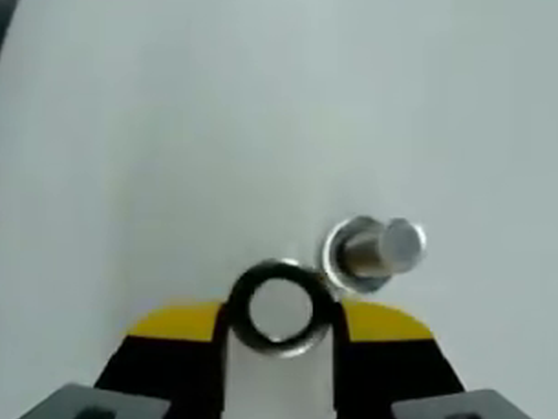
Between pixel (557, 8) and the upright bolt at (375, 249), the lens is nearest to the upright bolt at (375, 249).
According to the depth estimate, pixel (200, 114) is 194 mm from the camera.
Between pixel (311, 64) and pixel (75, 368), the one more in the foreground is pixel (75, 368).
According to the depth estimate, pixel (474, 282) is 185 mm from the camera.
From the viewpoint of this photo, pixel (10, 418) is 158 mm away.
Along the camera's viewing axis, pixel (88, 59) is 197 mm out.
